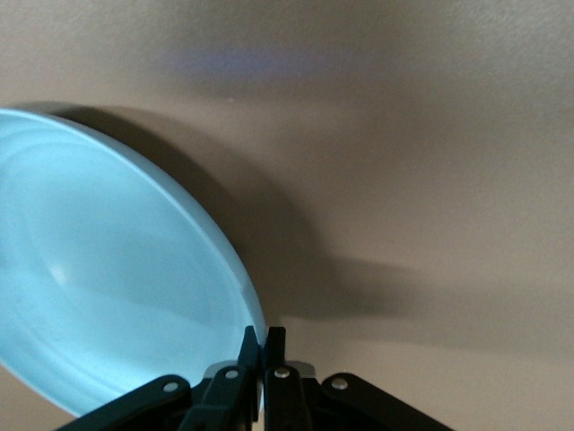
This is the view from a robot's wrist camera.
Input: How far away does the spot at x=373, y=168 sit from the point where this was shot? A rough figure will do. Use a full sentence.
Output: Seen from the camera, the spot at x=373, y=168 lies at a depth of 0.13 m.
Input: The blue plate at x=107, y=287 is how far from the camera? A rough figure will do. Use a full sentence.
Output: The depth of the blue plate at x=107, y=287 is 0.18 m.
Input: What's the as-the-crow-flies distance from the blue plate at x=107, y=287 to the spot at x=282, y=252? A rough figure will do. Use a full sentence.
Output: The spot at x=282, y=252 lies at a distance from the blue plate at x=107, y=287 of about 0.10 m.
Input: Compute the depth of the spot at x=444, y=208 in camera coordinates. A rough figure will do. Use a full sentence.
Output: Seen from the camera, the spot at x=444, y=208 lies at a depth of 0.13 m.
